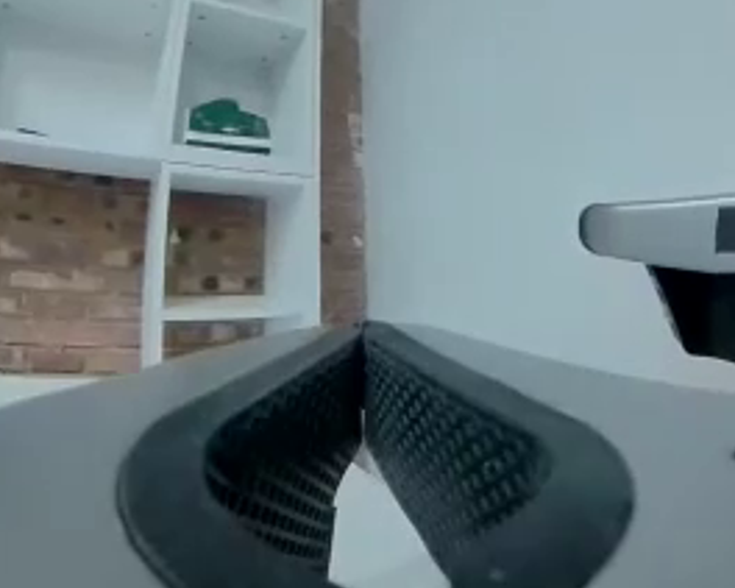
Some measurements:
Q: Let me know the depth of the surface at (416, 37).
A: 0.960m
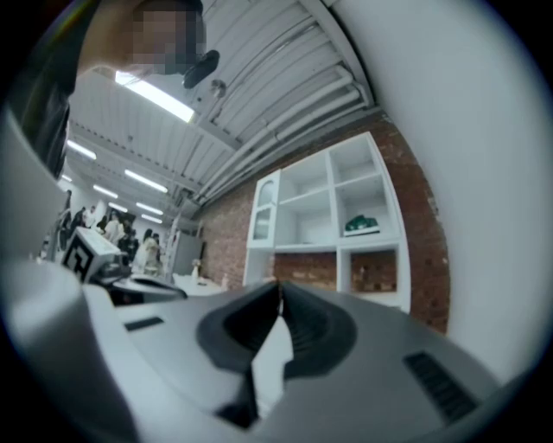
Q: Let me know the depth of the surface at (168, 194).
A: 3.725m
